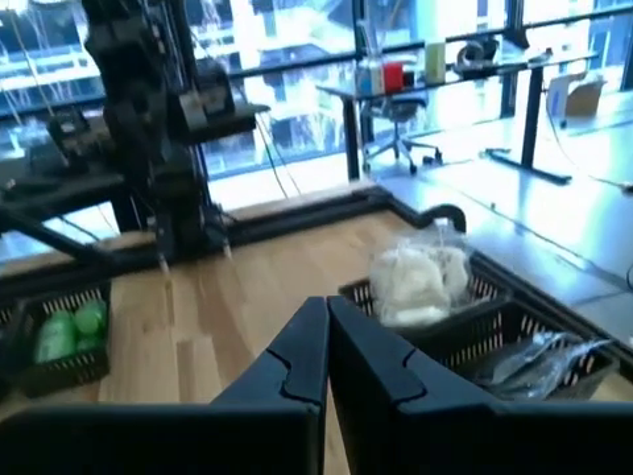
(1) how much farther is the spot at pixel [570, 156] compared to the spot at pixel [559, 265]
Solution: By about 125 cm.
(2) how far behind the spot at pixel [9, 276], depth-wise, is the spot at pixel [336, 115]?
Solution: The spot at pixel [336, 115] sits 299 cm further back.
(3) Which is nearer to the camera, would you say: the spot at pixel [306, 152] or the spot at pixel [100, 408]?
Solution: the spot at pixel [100, 408]
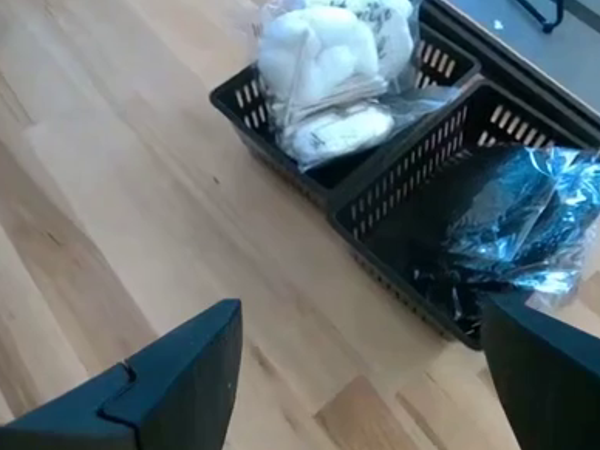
(4) how much farther is the spot at pixel [481, 122] compared to the spot at pixel [402, 439]
Solution: By about 7 cm.
(5) how far behind the spot at pixel [34, 277], depth-wise, is the spot at pixel [14, 85]?
Solution: The spot at pixel [14, 85] sits 8 cm further back.
(6) Which is nearer to the camera, would you say: the spot at pixel [503, 124] or the spot at pixel [289, 435]?
Solution: the spot at pixel [289, 435]
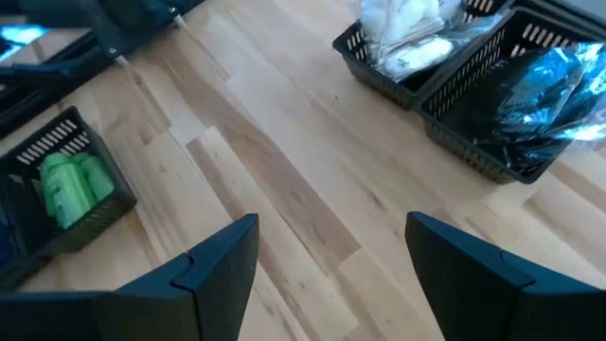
(7) how much farther is the spot at pixel [140, 149] compared to the spot at pixel [472, 278]
Solution: By about 32 cm.
(8) Which is nearer to the camera, would you say: the spot at pixel [513, 91] or the spot at pixel [146, 14]?
Solution: the spot at pixel [513, 91]
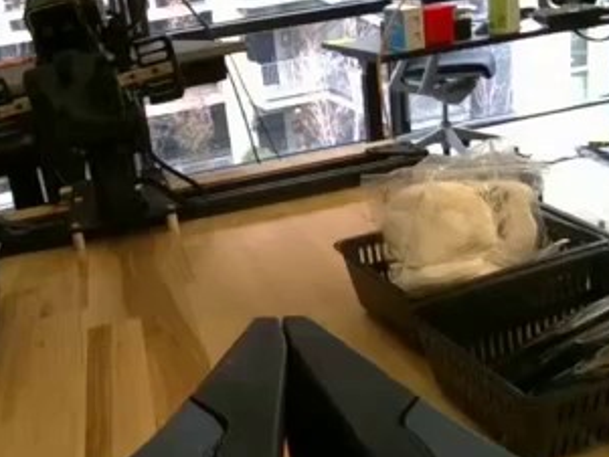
(9) Which is nearer to the camera, would you say: the spot at pixel [29, 429] or the spot at pixel [516, 17]?
Solution: the spot at pixel [29, 429]
